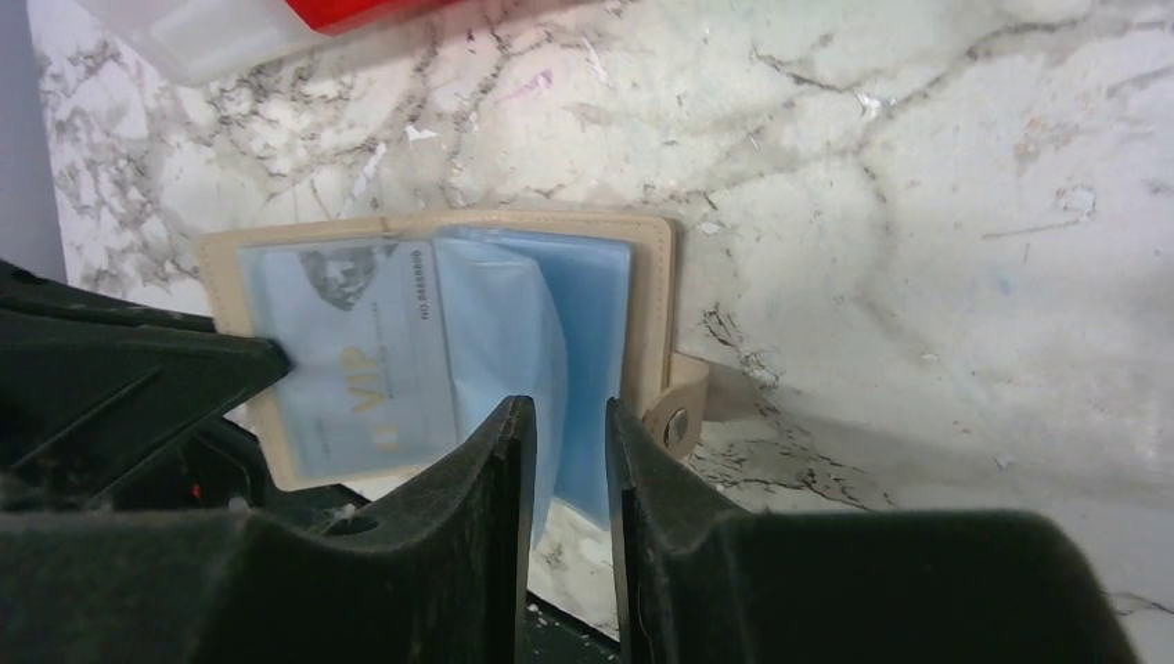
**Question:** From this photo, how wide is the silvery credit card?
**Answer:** 53 millimetres

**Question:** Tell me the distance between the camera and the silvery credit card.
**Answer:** 196 millimetres

